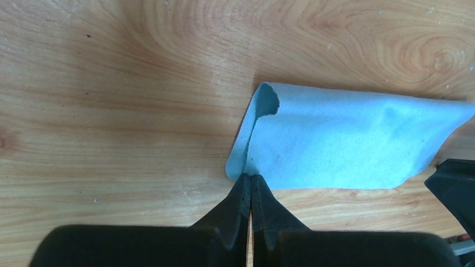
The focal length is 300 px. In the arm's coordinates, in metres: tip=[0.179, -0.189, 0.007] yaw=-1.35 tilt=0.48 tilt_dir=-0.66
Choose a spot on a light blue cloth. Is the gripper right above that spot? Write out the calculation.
Light blue cloth: at (323, 138)
Going straight down, the gripper lands at: (249, 177)
Offset right in the picture ≈ 0.039 m
Offset up in the picture ≈ 0.016 m
Picture right, in the arm's axes = (cos(yaw), sin(yaw)) = (cos(-1.35), sin(-1.35)) = (0.219, -0.976)
Picture up, in the arm's axes = (-sin(yaw), cos(yaw)) = (0.976, 0.219)
Move = offset right × picture right + offset up × picture up = 0.039 × (0.219, -0.976) + 0.016 × (0.976, 0.219) = (0.024, -0.035) m
New position = tip + move = (0.179, -0.189) + (0.024, -0.035) = (0.203, -0.224) m
Distance to move = √(0.024² + (-0.035)²) = 0.042 m
Lined up (within 0.02 m)? 0.042 ≥ 0.02, so no
